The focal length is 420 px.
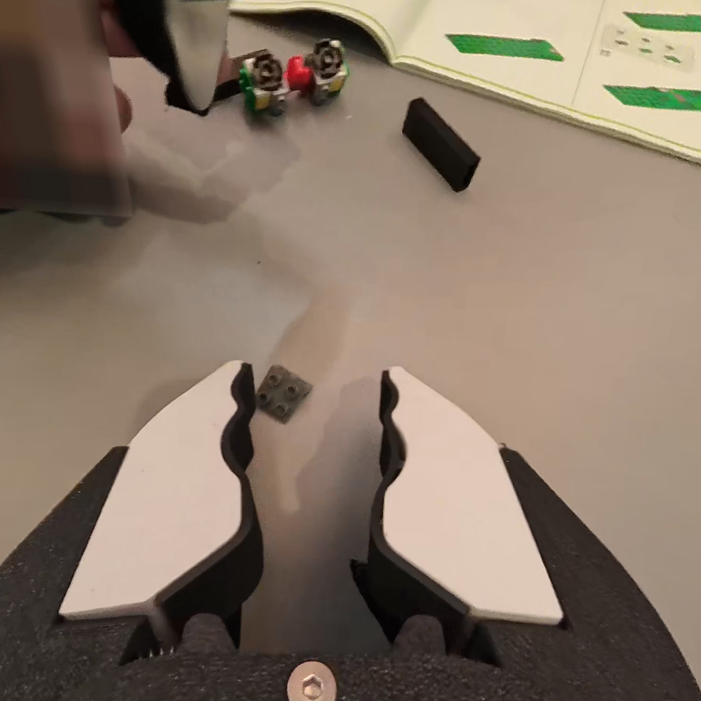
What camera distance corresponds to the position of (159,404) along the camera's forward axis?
0.152 meters

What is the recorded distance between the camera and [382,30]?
257 mm

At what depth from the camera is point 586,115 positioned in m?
0.256

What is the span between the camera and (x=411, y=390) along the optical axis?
0.112m

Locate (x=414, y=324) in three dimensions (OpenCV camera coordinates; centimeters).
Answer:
(2.5, -0.9, 18.3)

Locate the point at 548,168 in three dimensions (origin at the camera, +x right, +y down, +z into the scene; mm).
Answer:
(99, -89, 238)

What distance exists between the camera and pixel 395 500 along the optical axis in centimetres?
7.7

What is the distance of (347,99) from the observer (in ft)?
0.811

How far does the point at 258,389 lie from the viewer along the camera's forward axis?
15.9 cm

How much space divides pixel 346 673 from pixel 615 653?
0.038 m

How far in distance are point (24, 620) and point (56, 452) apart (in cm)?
10.7

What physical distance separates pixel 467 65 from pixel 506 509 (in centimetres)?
26.9

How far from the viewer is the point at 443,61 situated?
0.871 ft

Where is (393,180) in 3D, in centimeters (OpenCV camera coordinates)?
(1.9, -8.1, 22.3)

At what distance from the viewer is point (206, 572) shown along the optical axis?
0.060 m

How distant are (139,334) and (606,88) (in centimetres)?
28.6

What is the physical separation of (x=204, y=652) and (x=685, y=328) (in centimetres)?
22.5
